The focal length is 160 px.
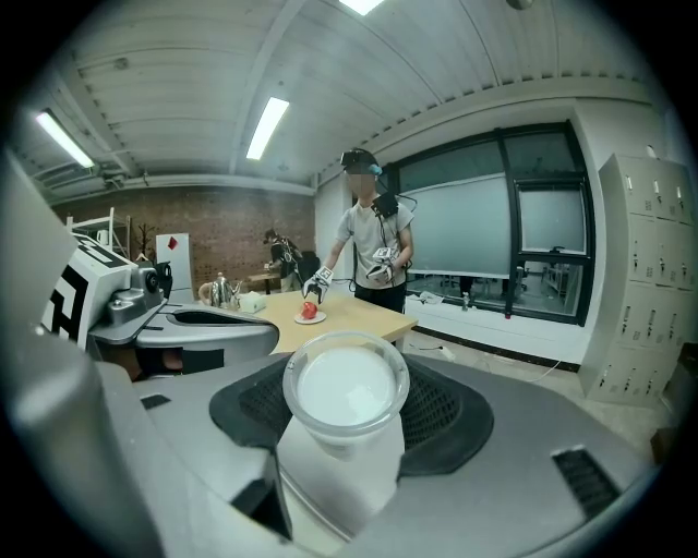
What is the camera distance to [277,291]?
11.049 feet

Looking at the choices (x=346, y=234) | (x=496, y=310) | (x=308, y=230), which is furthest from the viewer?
(x=308, y=230)

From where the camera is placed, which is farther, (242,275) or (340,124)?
(242,275)

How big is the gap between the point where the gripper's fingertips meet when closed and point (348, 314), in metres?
0.732

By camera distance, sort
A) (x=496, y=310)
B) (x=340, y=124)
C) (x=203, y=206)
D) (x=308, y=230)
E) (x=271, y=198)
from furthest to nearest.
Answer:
1. (x=308, y=230)
2. (x=271, y=198)
3. (x=203, y=206)
4. (x=340, y=124)
5. (x=496, y=310)

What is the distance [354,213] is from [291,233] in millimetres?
2858

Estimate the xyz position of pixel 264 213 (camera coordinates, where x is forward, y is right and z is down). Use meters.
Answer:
(3.056, -1.777, -1.268)

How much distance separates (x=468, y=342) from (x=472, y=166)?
215.2 cm

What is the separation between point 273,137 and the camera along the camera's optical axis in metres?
1.889

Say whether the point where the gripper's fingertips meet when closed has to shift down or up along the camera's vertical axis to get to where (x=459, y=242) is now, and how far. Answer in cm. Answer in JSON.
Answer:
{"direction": "up", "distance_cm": 46.1}

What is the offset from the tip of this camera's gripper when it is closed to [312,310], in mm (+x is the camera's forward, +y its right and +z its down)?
(632, -170, 111)

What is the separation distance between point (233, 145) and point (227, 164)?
85.0cm

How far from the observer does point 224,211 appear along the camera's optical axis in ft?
8.344

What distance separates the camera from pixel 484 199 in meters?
1.540

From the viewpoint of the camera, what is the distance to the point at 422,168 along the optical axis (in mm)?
2119

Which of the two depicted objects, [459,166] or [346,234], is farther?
[459,166]

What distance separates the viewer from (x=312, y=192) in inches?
133.11

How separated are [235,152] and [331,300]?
8.449ft

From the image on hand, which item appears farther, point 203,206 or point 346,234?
point 203,206

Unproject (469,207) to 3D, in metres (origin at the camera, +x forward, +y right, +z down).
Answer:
(1.700, 1.469, -0.829)

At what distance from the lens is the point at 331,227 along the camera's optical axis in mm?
3335

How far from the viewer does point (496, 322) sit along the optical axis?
1.374 meters

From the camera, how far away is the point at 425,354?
152.2 centimetres

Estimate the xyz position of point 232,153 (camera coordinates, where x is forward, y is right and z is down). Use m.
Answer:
(1.781, -1.733, -1.788)

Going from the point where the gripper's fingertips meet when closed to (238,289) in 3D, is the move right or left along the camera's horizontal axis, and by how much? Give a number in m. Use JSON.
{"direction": "left", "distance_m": 0.650}

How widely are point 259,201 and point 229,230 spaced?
0.836 m

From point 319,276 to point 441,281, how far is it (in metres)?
1.910
